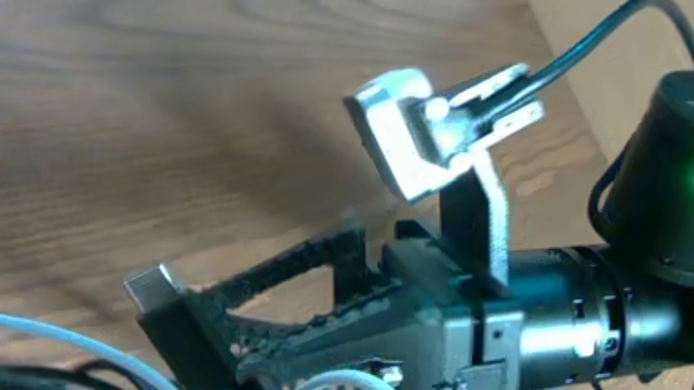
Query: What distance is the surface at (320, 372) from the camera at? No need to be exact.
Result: 17 cm
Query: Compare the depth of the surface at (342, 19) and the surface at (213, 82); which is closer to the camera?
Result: The surface at (213, 82)
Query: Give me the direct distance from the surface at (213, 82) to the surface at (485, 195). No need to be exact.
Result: 36 cm
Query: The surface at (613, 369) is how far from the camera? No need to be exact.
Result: 21 cm
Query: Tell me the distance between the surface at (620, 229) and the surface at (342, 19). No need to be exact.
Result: 49 cm
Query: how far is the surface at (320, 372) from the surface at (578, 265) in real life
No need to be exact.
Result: 11 cm
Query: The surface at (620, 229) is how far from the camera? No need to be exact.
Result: 20 cm
